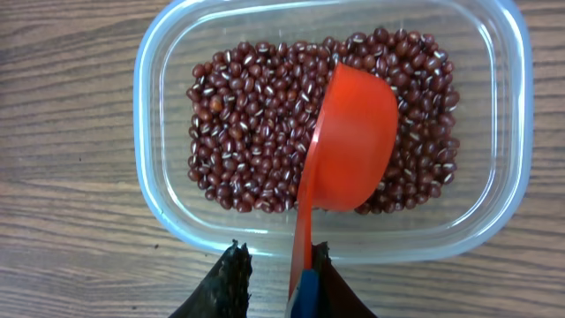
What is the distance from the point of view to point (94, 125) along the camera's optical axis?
0.212 m

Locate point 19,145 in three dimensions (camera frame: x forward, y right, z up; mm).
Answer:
(222, -204, 10)

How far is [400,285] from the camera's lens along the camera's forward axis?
183 mm

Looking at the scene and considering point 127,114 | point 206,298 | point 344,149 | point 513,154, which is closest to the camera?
point 206,298

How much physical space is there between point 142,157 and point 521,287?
0.741 feet

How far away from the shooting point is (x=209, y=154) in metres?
0.153

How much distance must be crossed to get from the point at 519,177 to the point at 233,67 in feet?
0.587

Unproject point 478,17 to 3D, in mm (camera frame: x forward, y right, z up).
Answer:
(171, 119, 84)

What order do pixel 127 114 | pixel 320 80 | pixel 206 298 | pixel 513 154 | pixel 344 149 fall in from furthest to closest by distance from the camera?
pixel 127 114, pixel 513 154, pixel 320 80, pixel 344 149, pixel 206 298

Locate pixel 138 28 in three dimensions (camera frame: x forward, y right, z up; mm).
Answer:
(204, -102, 92)

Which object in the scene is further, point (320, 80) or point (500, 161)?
point (500, 161)

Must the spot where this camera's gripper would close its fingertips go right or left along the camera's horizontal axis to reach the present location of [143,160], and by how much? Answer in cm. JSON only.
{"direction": "left", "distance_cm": 6.0}

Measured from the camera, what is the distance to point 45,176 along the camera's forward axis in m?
0.220

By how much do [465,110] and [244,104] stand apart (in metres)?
0.134

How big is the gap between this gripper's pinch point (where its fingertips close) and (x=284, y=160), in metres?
0.067

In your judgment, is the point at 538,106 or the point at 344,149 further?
the point at 538,106

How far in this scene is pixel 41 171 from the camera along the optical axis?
220 mm

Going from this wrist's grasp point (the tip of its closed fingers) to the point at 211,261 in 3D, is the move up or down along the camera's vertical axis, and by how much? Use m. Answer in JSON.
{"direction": "down", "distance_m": 0.039}

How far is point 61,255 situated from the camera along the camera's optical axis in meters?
0.220

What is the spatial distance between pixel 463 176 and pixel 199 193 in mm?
171

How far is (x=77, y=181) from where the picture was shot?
0.216m

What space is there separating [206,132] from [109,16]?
0.136 metres

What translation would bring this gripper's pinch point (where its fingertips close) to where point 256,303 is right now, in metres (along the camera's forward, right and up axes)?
(0.103, -0.016, -0.066)

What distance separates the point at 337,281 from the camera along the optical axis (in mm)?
70

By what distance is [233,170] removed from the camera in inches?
6.08

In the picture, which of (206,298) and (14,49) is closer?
(206,298)

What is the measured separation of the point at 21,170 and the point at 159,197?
0.584 feet
